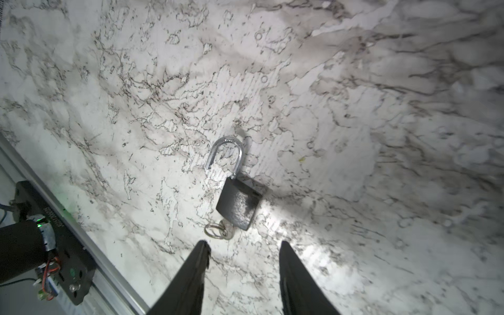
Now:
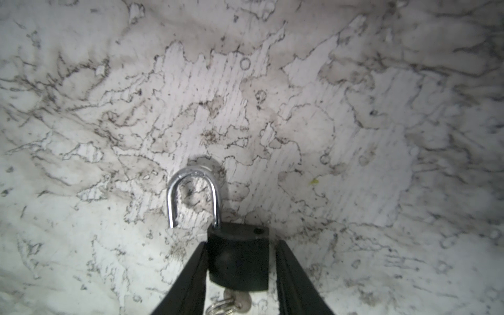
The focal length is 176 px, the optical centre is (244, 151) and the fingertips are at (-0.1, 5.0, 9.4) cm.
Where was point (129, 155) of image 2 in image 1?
[191, 130]
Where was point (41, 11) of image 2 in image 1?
[161, 46]
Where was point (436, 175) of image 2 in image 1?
[395, 166]
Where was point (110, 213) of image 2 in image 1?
[174, 164]
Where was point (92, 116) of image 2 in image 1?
[175, 105]
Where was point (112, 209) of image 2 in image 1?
[176, 161]
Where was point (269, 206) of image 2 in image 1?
[270, 173]
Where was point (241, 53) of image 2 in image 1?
[262, 72]
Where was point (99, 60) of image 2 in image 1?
[184, 73]
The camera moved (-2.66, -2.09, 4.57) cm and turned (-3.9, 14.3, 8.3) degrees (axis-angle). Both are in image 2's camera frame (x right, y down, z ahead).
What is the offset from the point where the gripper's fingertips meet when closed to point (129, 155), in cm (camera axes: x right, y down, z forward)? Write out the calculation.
Same point in image 1: (191, 130)
Lens distortion: small
Without the rotation = (191, 130) rotated by (3.9, -14.3, -8.3) degrees = (133, 127)
Shift in y = 127 − 155 = -28 px
Pixels from centre = 127 − 151 = -24 px
Depth = (focal length × move down − pixels from centre × move ahead) / shift = (176 × (-2.09) − (-24) × 4.57) / (-28) = (-367.84 − (-109.68)) / (-28) = -258.16 / (-28) = 9.2 cm
Right of the camera = (x − centre x) × depth / focal length = (129 − 244) × 9.2 / 176 = -6.0 cm
Down from the camera = (y − centre y) × depth / focal length = (155 − 151) × 9.2 / 176 = 0.2 cm
Offset = (right, down, depth) − fingertips = (-6.0, 0.2, 9.2) − (-0.1, 5.0, 9.4) = (-5.9, -4.8, -0.2) cm
Between the fingers? no
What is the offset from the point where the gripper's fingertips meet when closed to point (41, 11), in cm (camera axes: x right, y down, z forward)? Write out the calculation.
Same point in image 1: (161, 46)
Lens distortion: small, but non-square pixels can throw off triangulation
Depth by eye ≈ 9.2 cm
Right of the camera ≈ -10.6 cm
Down from the camera ≈ -6.9 cm
Offset = (right, down, depth) − fingertips = (-10.6, -6.9, 9.2) − (-0.1, 5.0, 9.4) = (-10.5, -11.9, -0.2) cm
Between the fingers? no
